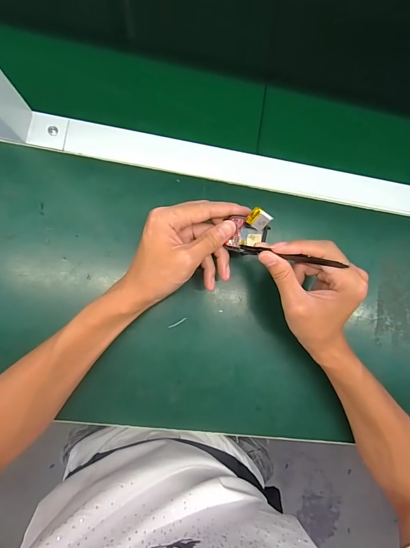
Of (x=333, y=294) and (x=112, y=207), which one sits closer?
(x=333, y=294)

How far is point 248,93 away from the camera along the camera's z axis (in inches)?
18.92

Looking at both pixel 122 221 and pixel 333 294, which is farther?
pixel 122 221

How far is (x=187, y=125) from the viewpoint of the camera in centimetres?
49.8

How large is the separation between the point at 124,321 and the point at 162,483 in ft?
0.637

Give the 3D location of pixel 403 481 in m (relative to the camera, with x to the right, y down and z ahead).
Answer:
(0.213, 0.222, 0.335)

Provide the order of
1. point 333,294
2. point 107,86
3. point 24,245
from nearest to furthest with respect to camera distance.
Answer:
point 333,294 → point 24,245 → point 107,86

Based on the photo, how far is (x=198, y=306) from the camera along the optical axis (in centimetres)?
38.6

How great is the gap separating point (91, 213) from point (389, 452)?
42.2cm

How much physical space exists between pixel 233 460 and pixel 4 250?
42.6 centimetres

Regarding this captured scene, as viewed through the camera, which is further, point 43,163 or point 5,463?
point 43,163

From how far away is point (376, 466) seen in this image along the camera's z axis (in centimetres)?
35.6

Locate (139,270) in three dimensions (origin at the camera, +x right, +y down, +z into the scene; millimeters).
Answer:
(-63, -3, 320)

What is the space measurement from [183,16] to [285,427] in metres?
0.915

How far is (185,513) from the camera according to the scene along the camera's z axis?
33.3 centimetres

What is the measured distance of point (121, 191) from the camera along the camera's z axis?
0.386 meters

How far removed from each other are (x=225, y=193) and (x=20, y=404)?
307mm

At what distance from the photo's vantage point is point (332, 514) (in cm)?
107.1

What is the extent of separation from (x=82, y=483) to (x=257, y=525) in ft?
0.710

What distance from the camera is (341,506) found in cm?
108.6

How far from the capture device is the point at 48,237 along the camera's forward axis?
374mm

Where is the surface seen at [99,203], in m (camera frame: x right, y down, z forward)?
(-0.121, -0.080, 0.382)

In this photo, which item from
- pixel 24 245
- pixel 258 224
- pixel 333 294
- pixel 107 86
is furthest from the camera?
pixel 107 86
